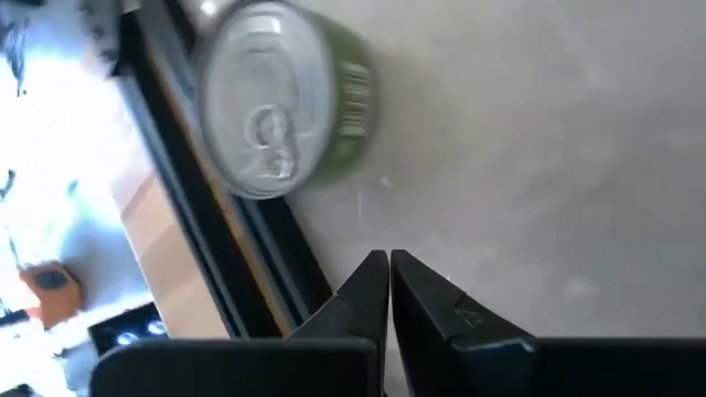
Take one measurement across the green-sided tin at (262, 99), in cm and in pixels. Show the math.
True size ≈ 8.4 cm
Endpoints: (198, 99), (372, 99)
Apparent size = 372 - 198 = 174 px
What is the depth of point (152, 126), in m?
0.238
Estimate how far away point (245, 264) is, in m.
0.225
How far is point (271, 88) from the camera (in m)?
0.148
